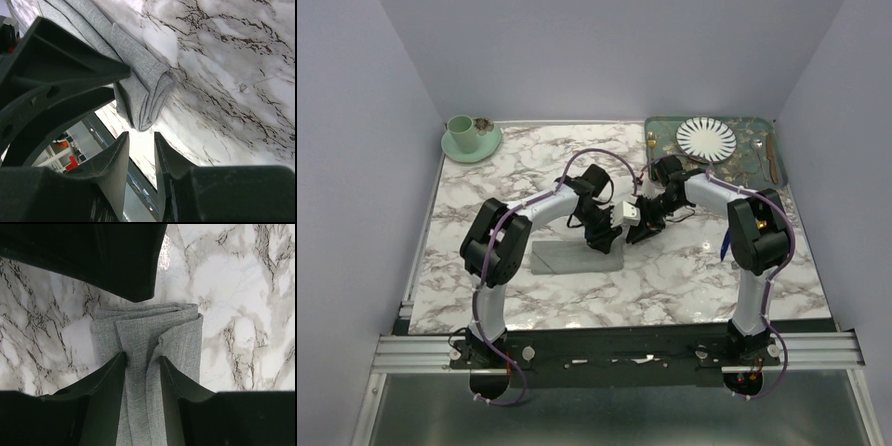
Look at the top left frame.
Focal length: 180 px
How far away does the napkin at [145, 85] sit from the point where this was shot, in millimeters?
162 millimeters

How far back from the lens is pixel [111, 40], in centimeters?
18.3 centimeters

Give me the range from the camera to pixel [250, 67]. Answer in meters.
0.107 meters

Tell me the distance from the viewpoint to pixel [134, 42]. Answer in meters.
0.168 meters

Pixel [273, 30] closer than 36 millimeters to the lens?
no

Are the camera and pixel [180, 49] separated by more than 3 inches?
yes

